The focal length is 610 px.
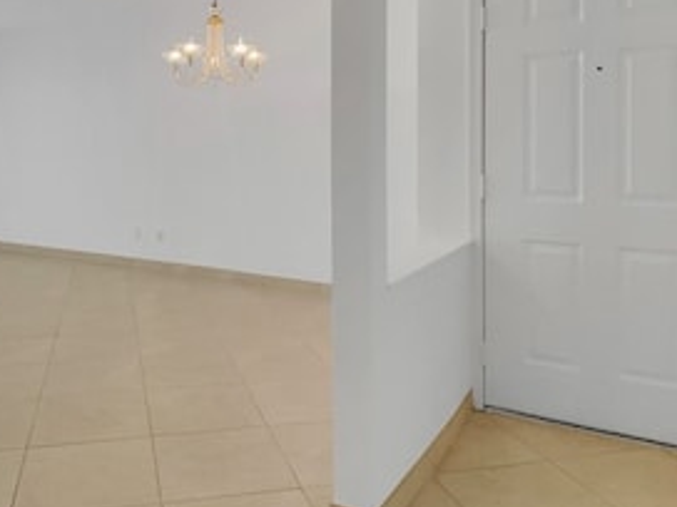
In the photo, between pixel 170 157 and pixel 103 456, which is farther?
pixel 170 157

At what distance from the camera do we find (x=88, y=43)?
590 cm

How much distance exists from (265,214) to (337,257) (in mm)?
3413

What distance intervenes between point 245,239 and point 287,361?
1992 mm

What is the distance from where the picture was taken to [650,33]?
2.71 m

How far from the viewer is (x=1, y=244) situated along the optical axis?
6.88 m

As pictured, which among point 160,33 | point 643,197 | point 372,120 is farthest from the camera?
point 160,33

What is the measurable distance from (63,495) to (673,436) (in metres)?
2.52

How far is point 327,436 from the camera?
116 inches

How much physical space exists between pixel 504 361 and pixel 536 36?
1547 millimetres

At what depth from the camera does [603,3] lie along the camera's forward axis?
275cm

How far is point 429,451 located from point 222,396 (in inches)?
44.2

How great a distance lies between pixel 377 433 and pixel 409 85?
236 centimetres

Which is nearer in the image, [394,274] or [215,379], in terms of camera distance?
[394,274]

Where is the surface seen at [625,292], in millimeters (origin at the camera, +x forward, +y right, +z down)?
(2962, 1198, 121)

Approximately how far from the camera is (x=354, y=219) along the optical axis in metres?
2.05

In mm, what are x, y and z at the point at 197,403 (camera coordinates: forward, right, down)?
(3184, -746, 728)

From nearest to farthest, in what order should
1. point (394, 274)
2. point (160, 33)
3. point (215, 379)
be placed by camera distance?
point (394, 274)
point (215, 379)
point (160, 33)

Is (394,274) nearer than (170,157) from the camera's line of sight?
Yes

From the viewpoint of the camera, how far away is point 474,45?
2.96 m

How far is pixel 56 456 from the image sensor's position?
2.61 meters

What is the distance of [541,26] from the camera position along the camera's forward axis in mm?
2852

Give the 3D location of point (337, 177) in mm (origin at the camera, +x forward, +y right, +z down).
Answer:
(2053, -24, -269)
